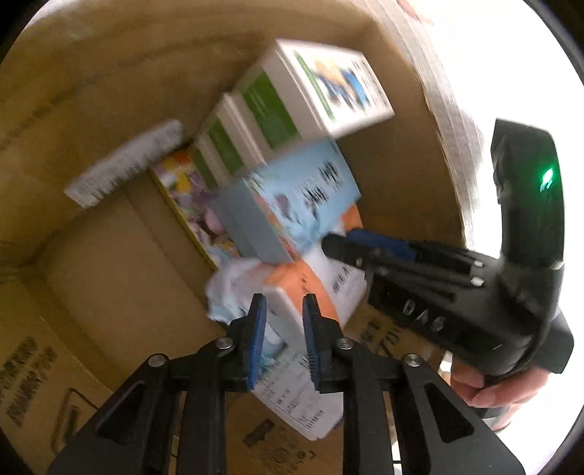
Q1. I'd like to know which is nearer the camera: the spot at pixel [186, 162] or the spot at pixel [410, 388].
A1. The spot at pixel [410, 388]

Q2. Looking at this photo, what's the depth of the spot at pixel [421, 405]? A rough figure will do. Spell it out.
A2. Five centimetres

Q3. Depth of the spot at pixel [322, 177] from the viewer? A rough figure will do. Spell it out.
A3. Eighteen centimetres

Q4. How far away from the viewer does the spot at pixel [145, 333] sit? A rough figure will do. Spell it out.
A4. Seventeen centimetres

